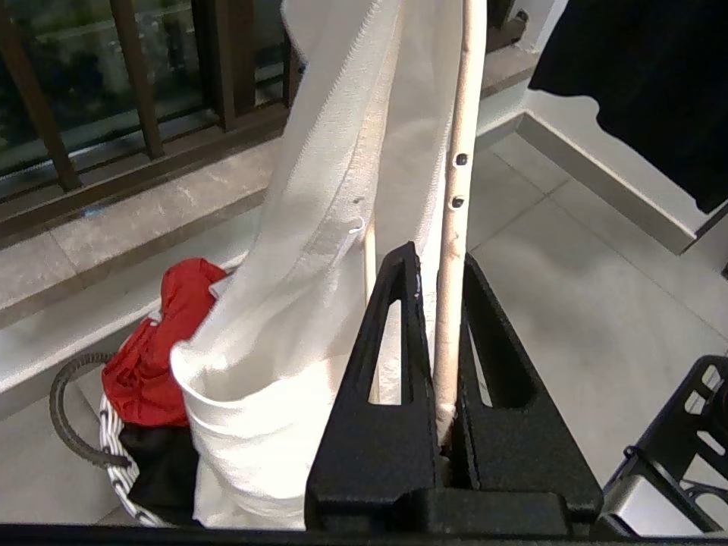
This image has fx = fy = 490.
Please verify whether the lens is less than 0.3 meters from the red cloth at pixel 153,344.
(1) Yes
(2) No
(2)
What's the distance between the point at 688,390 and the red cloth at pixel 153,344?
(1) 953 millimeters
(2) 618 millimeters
(2)
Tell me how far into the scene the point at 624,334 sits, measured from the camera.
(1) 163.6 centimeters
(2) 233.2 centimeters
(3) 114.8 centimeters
(3)
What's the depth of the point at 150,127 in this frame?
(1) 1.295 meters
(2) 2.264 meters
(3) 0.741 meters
(3)
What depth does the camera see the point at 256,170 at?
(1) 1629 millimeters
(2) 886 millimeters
(2)
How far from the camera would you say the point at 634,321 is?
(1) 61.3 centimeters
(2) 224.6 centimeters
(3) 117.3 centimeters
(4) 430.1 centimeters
(3)
